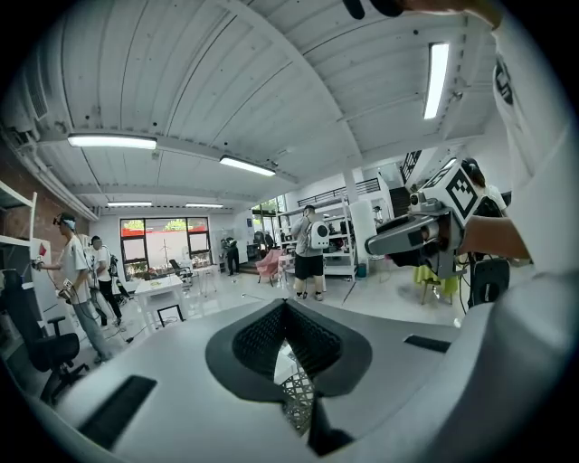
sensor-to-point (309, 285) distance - 286 cm
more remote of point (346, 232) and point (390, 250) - Point (346, 232)
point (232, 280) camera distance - 408 cm
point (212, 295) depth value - 297 cm
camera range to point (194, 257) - 463 cm
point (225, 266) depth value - 520 cm
